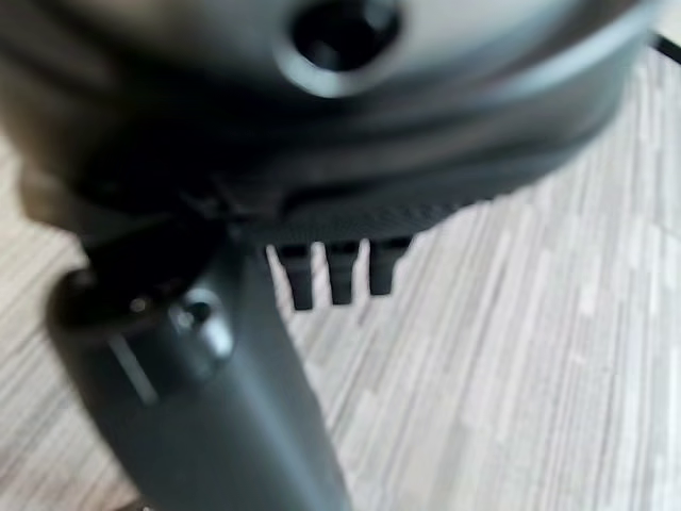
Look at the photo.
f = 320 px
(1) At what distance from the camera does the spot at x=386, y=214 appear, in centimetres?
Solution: 6.8
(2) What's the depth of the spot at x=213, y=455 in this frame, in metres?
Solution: 0.061
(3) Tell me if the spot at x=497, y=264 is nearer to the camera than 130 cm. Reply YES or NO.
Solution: YES.
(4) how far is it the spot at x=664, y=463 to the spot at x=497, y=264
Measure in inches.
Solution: 17.5
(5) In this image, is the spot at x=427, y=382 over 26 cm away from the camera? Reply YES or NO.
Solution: YES.
